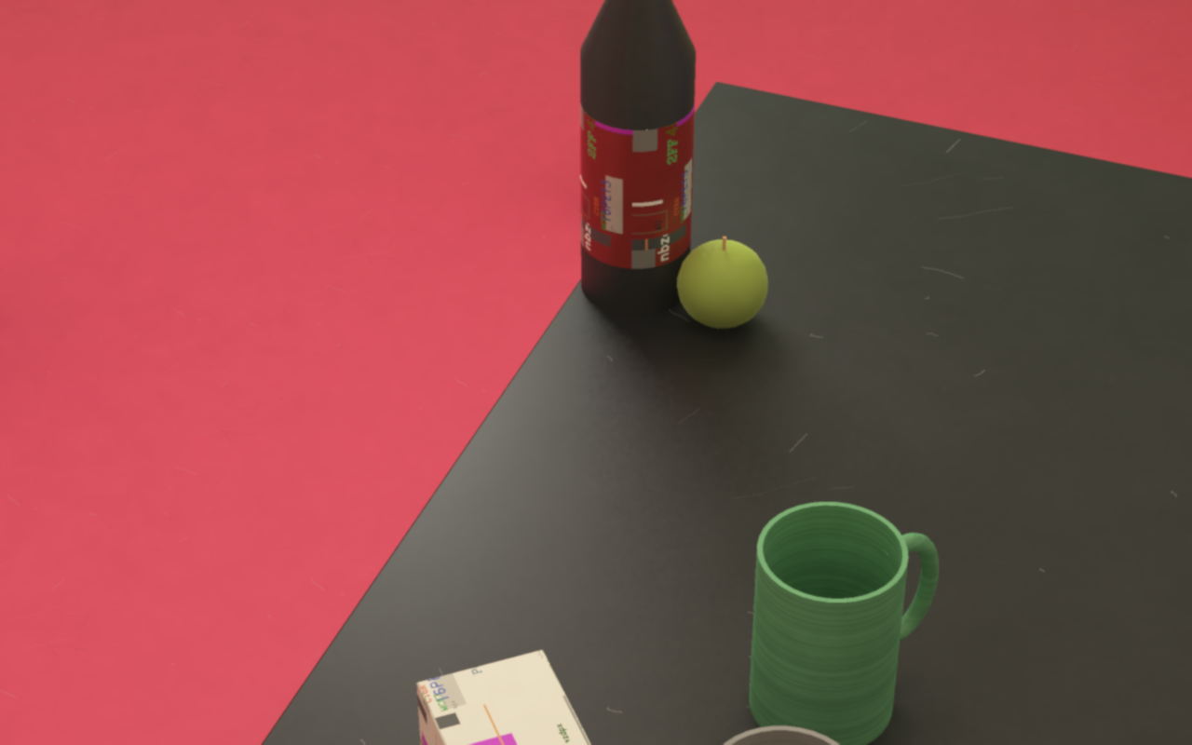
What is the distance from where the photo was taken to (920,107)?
3.465 meters

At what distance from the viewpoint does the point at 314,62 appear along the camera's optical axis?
3.561m

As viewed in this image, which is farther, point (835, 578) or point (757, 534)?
point (757, 534)

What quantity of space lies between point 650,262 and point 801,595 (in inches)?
16.43

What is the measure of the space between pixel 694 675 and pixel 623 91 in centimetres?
39.4

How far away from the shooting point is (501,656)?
1445mm

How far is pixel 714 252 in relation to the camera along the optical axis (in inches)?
65.72

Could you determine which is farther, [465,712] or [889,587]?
[889,587]

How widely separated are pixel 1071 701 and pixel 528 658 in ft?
1.132

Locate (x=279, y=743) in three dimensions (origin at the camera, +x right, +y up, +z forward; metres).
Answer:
(-0.177, -0.207, 1.390)

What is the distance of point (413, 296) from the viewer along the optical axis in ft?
10.209

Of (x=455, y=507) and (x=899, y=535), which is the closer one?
(x=899, y=535)

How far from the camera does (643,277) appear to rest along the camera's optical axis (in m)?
1.688

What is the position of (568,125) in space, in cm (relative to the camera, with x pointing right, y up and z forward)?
(-3.8, 34.1, 342.9)

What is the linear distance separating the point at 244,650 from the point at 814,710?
52.98 inches

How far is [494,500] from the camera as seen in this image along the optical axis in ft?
5.098

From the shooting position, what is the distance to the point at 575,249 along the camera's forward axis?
3194 mm

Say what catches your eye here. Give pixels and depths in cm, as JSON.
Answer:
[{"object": "mug", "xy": [833, 640], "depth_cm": 133.0}]
